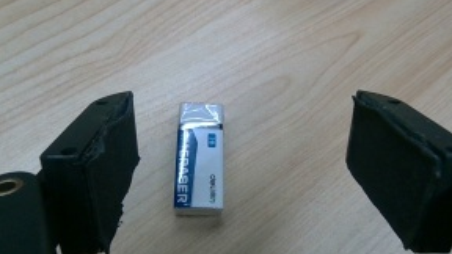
A gripper closing on the eraser at pixel (200, 149) needs an opening of about 1.7 cm.
The longest measurement of the eraser at pixel (200, 149) is around 4.2 cm.
